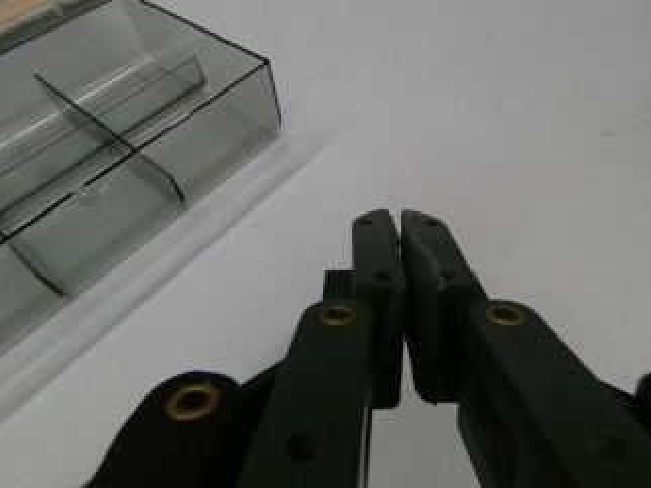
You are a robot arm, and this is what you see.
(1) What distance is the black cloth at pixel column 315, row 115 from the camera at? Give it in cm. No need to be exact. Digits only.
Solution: No black cloth in view.
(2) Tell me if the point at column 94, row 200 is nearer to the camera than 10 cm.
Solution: No.
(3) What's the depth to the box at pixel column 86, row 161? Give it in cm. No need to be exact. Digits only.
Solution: 22
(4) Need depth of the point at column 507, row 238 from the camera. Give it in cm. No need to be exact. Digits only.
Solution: 18
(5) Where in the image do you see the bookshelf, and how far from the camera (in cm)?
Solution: Not in this picture.
